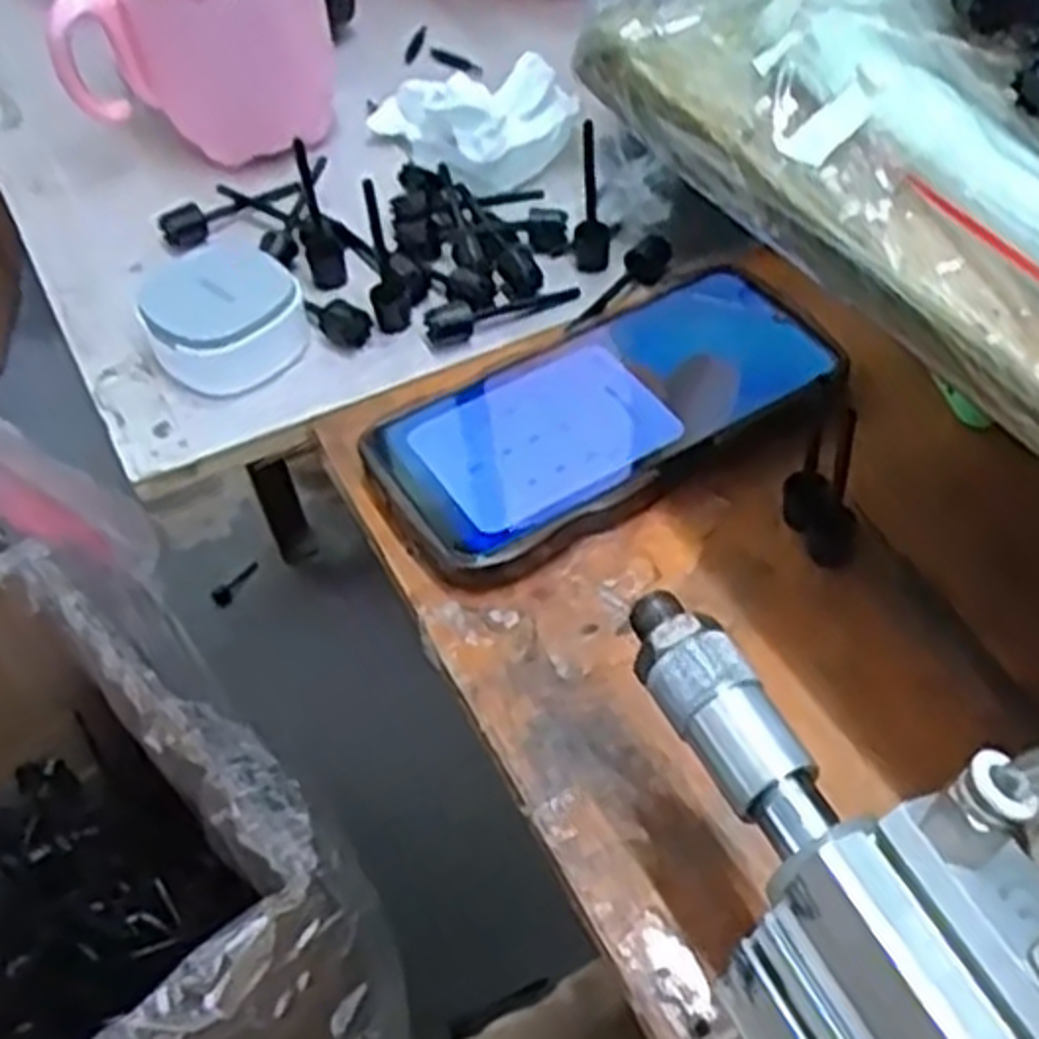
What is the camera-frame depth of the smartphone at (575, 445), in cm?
43.2
